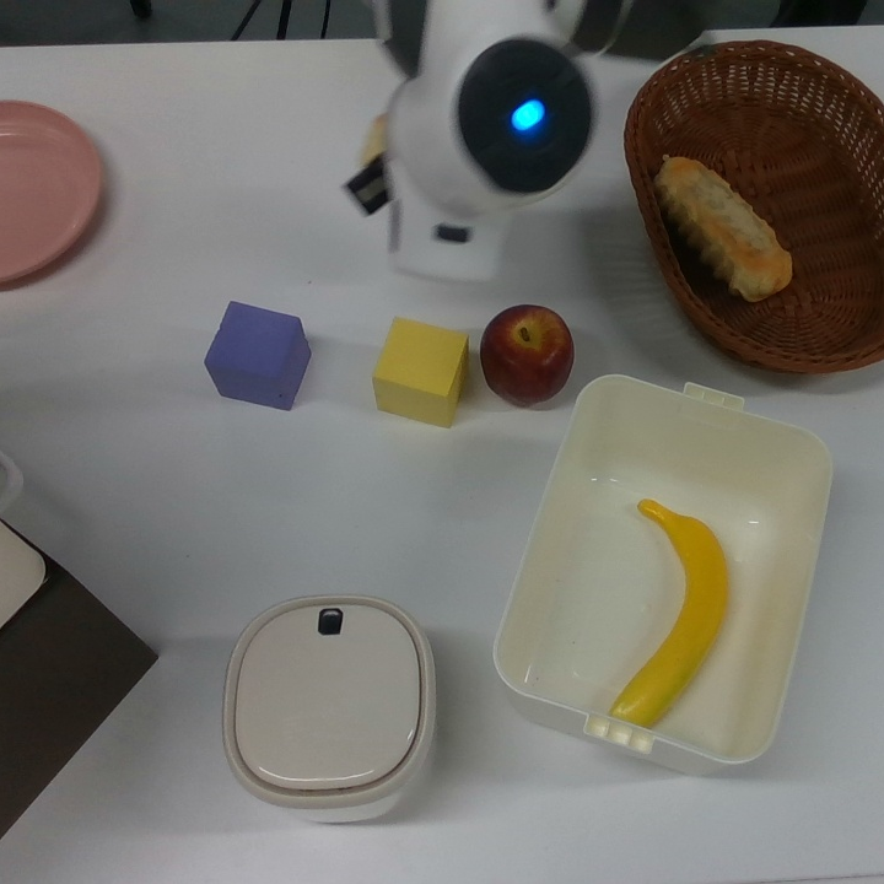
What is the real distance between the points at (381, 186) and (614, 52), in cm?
22.2
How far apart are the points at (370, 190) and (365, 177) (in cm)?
1.5
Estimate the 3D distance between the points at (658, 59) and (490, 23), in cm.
13.0
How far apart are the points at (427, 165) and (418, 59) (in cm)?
5.1
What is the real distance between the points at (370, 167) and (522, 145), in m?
0.287
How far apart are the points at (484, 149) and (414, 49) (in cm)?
7.3
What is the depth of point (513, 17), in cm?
50.1
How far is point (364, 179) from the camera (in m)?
0.760
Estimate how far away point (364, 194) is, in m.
0.754
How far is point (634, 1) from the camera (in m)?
0.548
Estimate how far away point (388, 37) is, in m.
0.547
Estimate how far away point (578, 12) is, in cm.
54.8
